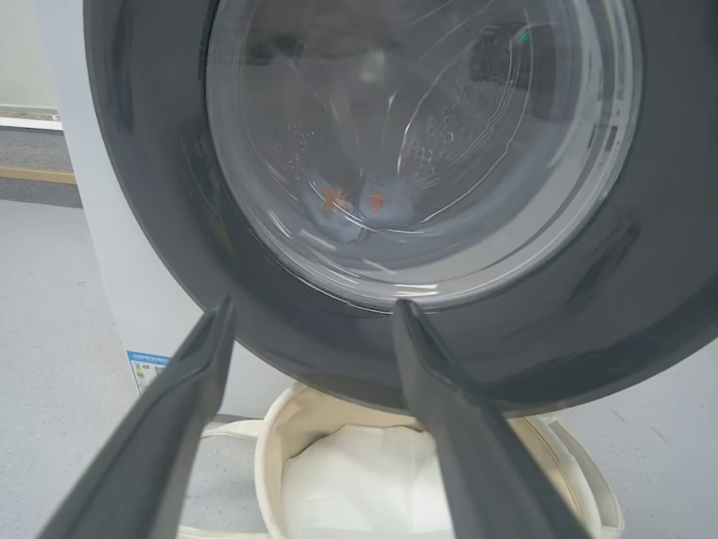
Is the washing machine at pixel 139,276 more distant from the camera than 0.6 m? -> No
